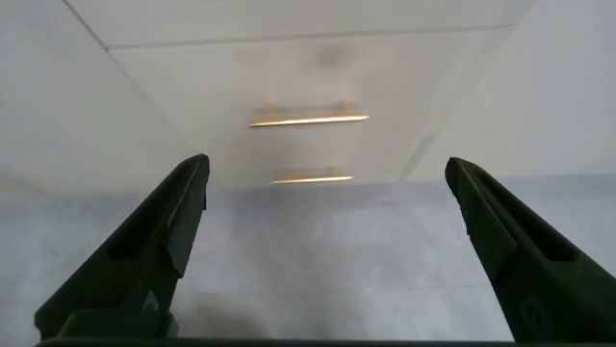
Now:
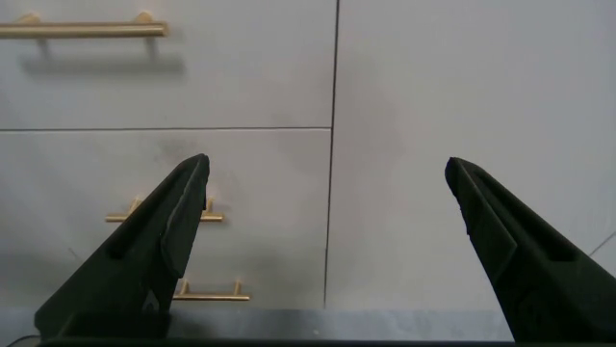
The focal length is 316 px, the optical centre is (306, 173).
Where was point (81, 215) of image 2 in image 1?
[226, 123]
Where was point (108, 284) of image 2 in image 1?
on the gripper
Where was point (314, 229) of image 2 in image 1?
[431, 122]
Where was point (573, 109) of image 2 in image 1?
out of view
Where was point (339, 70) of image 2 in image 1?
out of view
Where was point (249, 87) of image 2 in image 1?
out of view
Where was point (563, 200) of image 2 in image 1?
out of view
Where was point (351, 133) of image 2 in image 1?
[519, 34]
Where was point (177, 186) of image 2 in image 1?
on the gripper
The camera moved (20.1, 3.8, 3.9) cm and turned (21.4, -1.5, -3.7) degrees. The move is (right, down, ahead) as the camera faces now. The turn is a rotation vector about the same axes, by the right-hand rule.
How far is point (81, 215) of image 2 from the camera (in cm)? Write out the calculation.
In image 1: (226, 123)
Lens distortion: small
Without the rotation = (226, 123) rotated by (-21.4, 1.5, 3.7) degrees = (234, 238)
Shift in x = 234 - 81 = 153 px
Pixels from centre = 234 - 306 = -72 px
Depth = (focal length * move right - pixels from centre * move ahead) / shift = (316 * 20.1 - (-72) * 3.9) / 153 = (6351.6 - (-280.8)) / 153 = 6632.4 / 153 = 43.3 cm
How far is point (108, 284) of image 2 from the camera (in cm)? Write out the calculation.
In image 1: it moves with the camera, so can't triangulate
Depth: about 6.7 cm
